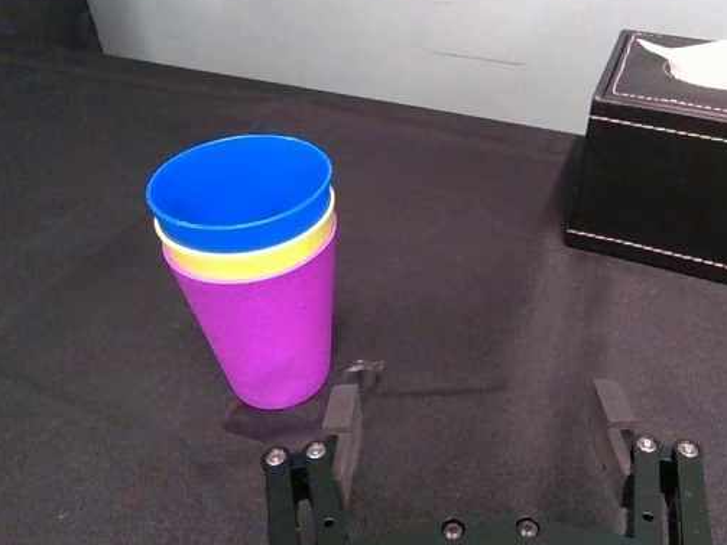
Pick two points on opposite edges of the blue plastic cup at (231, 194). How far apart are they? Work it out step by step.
Physical span ≈ 5.9 cm
Endpoints: (150, 205), (330, 182)
Span in the image = √((330 − 150)² + (205 − 182)²) = 181 px
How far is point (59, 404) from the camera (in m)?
0.24
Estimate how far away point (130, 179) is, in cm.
39.5
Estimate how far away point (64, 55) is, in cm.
58.3
